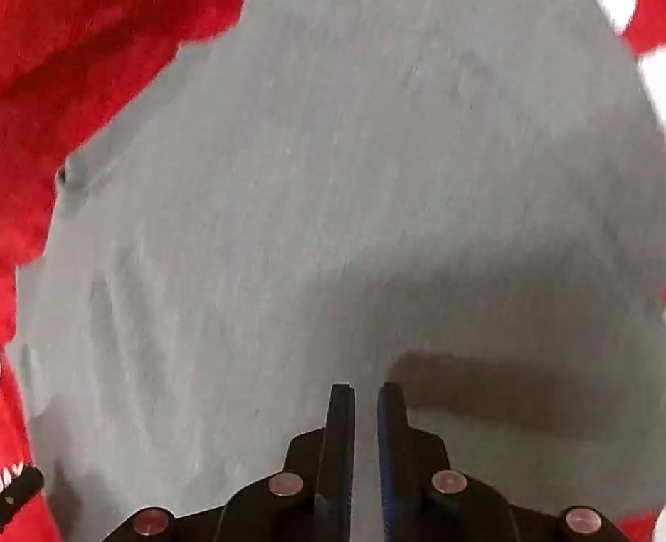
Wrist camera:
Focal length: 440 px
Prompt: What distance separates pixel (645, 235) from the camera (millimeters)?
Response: 118mm.

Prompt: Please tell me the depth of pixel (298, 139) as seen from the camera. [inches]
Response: 7.5in.

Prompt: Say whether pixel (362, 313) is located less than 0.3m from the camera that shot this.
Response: Yes.

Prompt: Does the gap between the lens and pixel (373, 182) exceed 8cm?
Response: Yes.

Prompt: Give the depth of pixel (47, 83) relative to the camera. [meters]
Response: 0.213m.

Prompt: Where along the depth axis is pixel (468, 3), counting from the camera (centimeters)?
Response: 16.3cm.

